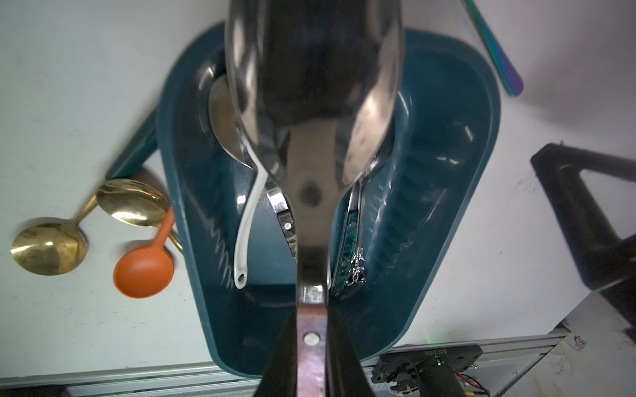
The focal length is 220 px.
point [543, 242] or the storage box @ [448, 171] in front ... storage box @ [448, 171]
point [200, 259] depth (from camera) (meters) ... 0.131
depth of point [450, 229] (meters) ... 0.149
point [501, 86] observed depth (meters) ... 0.172
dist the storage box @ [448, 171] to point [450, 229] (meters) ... 0.036
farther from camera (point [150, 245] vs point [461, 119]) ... point [150, 245]
